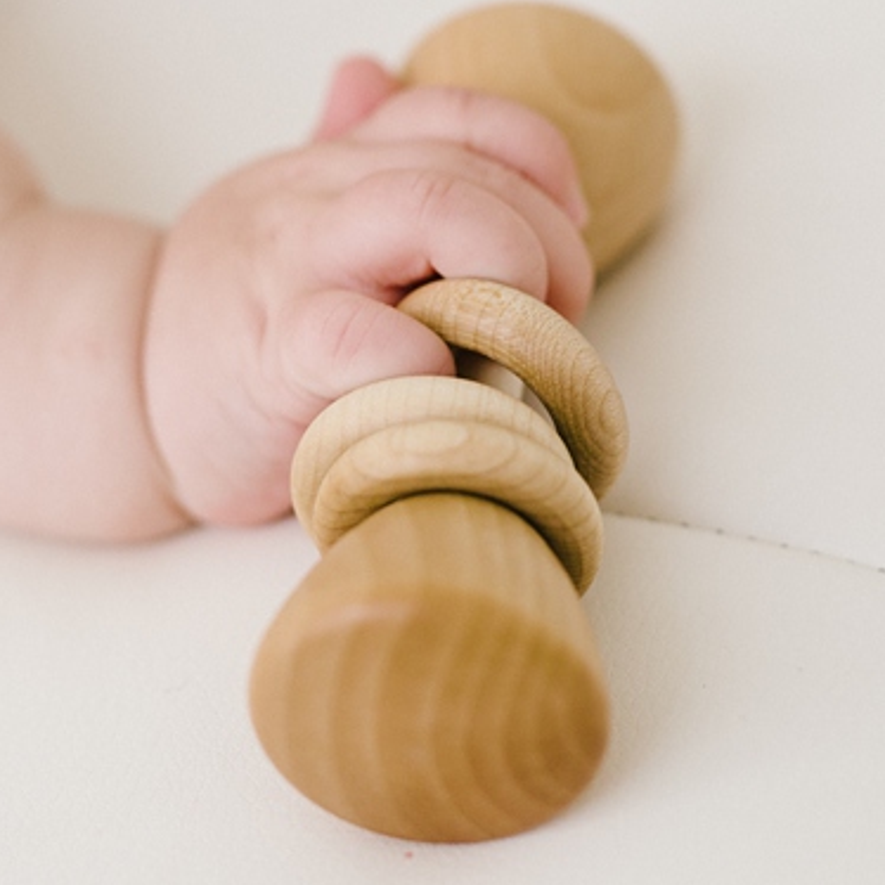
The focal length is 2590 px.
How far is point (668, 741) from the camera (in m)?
0.334
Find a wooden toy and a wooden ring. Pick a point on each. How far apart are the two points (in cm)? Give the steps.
Wooden toy: pixel (472, 495), depth ≈ 31.7 cm
Wooden ring: pixel (467, 474), depth ≈ 31.3 cm
Difference across the image ≈ 0.3 cm
Depth difference = 31.7 − 31.3 = 0.4 cm
Total distance = √(difference across the image² + depth difference²) = √(0.3² + 0.4²) = 0.5 cm
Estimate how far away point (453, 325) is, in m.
0.332
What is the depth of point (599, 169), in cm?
38.4
